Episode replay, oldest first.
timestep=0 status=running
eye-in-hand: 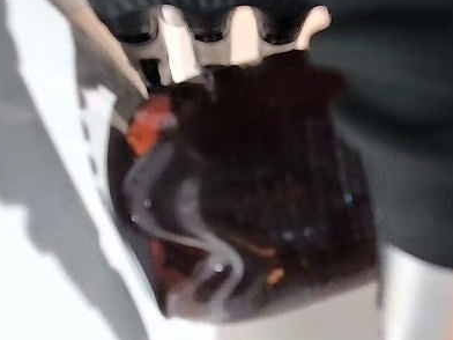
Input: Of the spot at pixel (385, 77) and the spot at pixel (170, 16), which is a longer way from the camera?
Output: The spot at pixel (170, 16).
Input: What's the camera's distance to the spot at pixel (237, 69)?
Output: 10.6cm.
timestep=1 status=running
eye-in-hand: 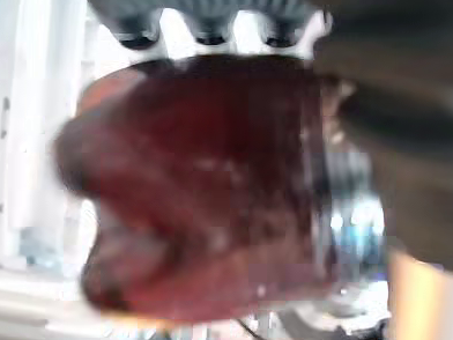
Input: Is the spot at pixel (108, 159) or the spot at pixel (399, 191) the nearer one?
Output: The spot at pixel (399, 191).
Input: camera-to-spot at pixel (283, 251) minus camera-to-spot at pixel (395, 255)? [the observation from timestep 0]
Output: 3.1cm.
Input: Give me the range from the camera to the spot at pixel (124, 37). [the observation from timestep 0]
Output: 12.0cm.
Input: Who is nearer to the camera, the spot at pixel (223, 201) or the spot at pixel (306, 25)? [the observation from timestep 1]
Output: The spot at pixel (223, 201).
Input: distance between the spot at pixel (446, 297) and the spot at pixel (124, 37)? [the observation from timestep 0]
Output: 11.1cm.
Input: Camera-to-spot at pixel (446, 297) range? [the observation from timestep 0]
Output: 6.1cm.
